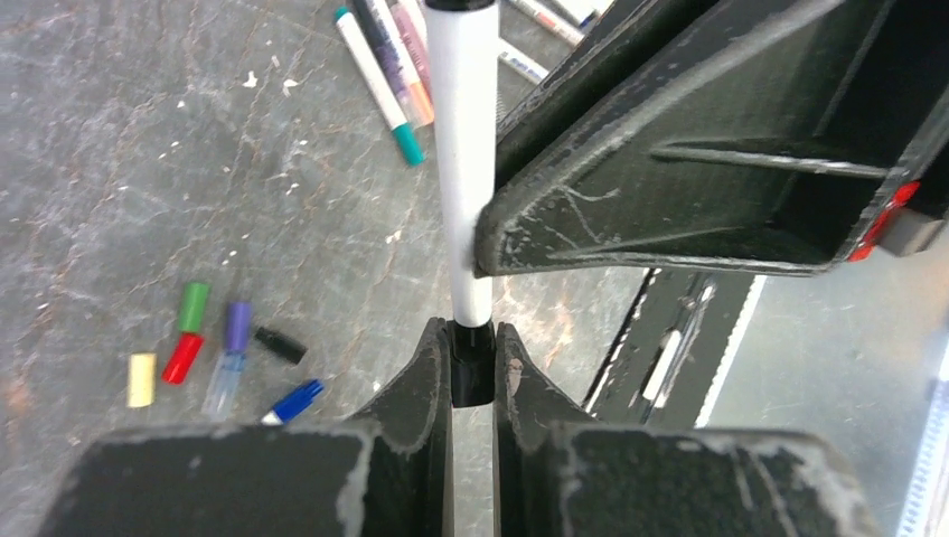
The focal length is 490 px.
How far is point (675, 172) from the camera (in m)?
0.089
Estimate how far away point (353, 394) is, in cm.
33.9
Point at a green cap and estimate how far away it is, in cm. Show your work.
Position in the image: (196, 290)
Opposite edges: (187, 331), (198, 282)
Span in pixels = sqrt((198 - 187)**2 + (331 - 282)**2) = 50 px
True span ~ 3.1 cm
Depth = focal length * true span / span in pixels = 490 * 3.1 / 50 = 30.4 cm
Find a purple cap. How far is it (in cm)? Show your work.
Position in the image: (238, 308)
Opposite edges: (235, 350), (241, 302)
Span in pixels = sqrt((241 - 235)**2 + (350 - 302)**2) = 48 px
True span ~ 3.0 cm
Depth = focal length * true span / span in pixels = 490 * 3.0 / 48 = 30.6 cm
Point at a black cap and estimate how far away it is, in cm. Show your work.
Position in the image: (278, 341)
Opposite edges: (256, 330), (302, 356)
Span in pixels = sqrt((302 - 256)**2 + (356 - 330)**2) = 53 px
True span ~ 3.3 cm
Depth = focal length * true span / span in pixels = 490 * 3.3 / 53 = 30.5 cm
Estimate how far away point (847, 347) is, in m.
0.553
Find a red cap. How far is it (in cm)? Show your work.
Position in the image: (189, 344)
Opposite edges: (170, 383), (194, 333)
Span in pixels = sqrt((194 - 170)**2 + (383 - 333)**2) = 55 px
True span ~ 3.2 cm
Depth = focal length * true span / span in pixels = 490 * 3.2 / 55 = 28.5 cm
